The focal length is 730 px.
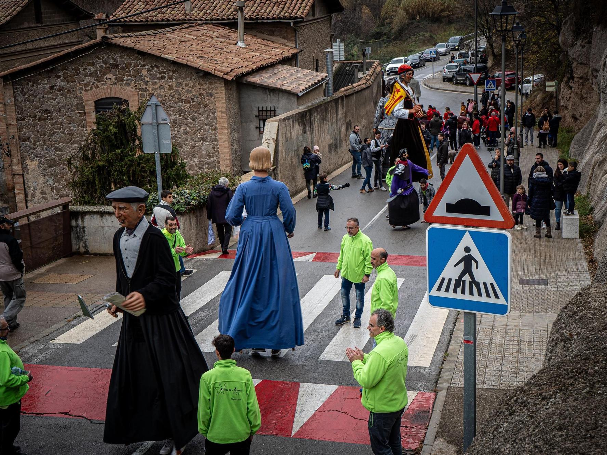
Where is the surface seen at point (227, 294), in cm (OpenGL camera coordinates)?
(-94, -82, -902)

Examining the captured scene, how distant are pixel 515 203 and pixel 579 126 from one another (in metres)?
15.9

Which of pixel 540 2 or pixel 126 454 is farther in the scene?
pixel 540 2

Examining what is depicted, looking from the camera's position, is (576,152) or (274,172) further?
(576,152)

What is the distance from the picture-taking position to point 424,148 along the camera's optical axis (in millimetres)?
9812

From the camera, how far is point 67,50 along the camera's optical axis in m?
23.5

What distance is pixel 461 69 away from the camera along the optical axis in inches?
2222

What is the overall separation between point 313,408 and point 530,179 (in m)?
9.99

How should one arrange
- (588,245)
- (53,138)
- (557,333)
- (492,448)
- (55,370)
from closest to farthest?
(492,448)
(557,333)
(55,370)
(588,245)
(53,138)

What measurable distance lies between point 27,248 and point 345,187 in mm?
10043

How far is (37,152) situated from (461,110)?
18.2m

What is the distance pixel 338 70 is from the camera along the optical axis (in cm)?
4191

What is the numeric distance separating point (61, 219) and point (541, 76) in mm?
40777

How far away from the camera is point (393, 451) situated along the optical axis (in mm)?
6235

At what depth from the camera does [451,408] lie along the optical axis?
7614 mm

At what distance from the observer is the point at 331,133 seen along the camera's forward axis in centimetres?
2682

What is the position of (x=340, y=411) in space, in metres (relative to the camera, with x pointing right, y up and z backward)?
(0.39, -1.95, -7.69)

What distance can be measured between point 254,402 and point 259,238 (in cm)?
333

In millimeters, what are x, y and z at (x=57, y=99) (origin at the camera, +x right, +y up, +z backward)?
(-8180, 4267, -24269)

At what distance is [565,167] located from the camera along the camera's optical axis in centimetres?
1646

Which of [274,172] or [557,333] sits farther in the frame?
[274,172]

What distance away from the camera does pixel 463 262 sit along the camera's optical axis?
5034 mm

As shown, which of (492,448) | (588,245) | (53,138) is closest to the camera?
(492,448)
